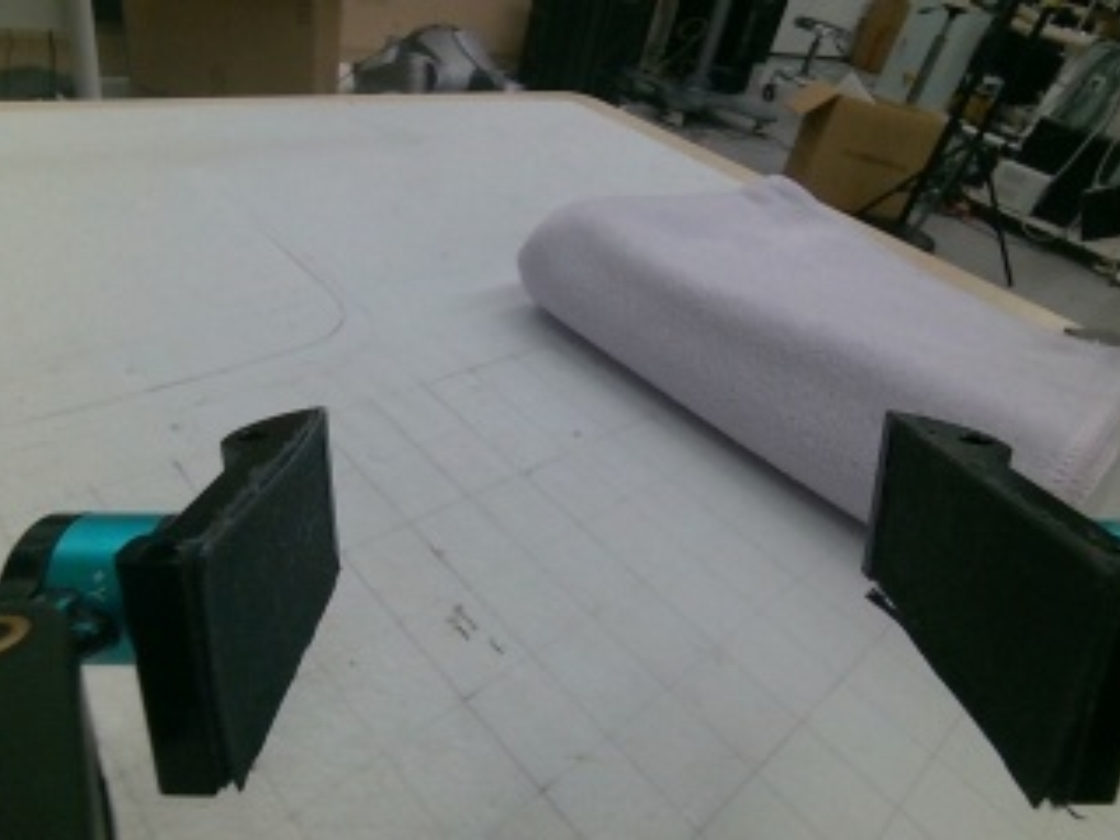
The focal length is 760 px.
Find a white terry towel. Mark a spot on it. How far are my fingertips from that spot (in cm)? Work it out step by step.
Where the fingertips would meet: at (593, 470), depth ≈ 11.4 cm
White terry towel: at (782, 323), depth ≈ 23.6 cm
Ahead = object depth - fingertip depth = 23.6 - 11.4 = 12.2 cm
Right of the fingertips ≈ 6.9 cm
Down from the fingertips ≈ -3.7 cm
Distance = sqrt(ahead^2 + right^2 + down^2) = sqrt(12.2^2 + 6.9^2 + (-3.7)^2) = 14.5 cm
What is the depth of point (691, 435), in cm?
25.2
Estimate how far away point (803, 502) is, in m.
0.236
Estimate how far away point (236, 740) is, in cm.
7.0
